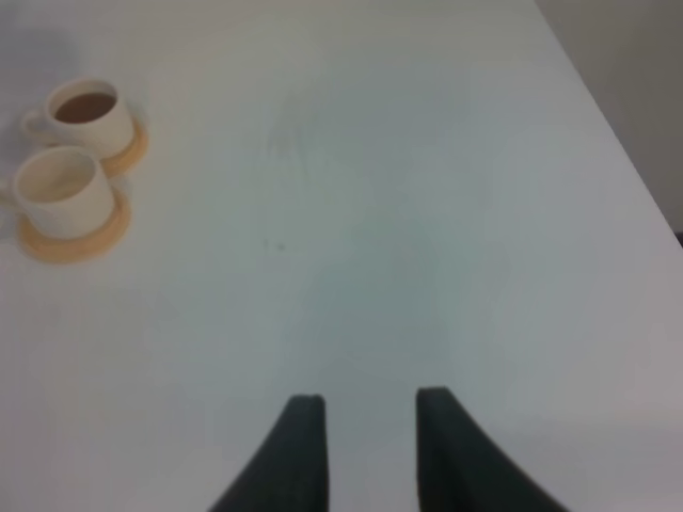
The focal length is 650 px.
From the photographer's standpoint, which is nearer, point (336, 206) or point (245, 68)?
point (336, 206)

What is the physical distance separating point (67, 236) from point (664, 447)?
0.423 m

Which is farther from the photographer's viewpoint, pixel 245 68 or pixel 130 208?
pixel 245 68

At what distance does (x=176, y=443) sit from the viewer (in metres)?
0.370

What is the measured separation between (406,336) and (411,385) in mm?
34

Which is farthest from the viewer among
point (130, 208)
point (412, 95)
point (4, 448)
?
point (412, 95)

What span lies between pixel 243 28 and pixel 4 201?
0.891 ft

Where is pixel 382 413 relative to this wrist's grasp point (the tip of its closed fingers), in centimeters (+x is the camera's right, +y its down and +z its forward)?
(2.0, 6.3, 26.4)

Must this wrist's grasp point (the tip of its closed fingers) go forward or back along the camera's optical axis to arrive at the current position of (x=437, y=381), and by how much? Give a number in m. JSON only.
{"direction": "forward", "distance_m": 0.277}

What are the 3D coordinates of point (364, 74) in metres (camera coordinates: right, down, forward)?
(0.018, -0.163, 0.581)

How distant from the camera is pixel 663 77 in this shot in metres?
0.843

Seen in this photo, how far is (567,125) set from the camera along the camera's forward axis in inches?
21.55

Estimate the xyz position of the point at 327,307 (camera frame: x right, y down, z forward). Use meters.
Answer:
(-0.011, 0.034, 0.429)

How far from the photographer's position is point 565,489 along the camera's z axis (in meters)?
0.359

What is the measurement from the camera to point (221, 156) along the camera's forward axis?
1.679 ft

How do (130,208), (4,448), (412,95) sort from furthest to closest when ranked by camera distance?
(412,95), (130,208), (4,448)

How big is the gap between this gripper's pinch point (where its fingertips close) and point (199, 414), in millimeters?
282

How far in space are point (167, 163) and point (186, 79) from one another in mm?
103

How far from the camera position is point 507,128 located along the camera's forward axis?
1.780 feet

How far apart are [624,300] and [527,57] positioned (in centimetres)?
27.2

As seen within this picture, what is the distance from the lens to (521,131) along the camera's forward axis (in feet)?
1.773

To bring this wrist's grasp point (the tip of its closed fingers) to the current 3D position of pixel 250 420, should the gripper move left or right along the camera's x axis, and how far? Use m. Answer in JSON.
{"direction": "left", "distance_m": 0.057}

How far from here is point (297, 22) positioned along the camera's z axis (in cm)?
62.4

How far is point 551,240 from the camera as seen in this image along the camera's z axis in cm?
46.8

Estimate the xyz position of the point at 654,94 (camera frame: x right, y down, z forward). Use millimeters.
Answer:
(410, -215, 866)

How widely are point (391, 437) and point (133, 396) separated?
0.503 feet
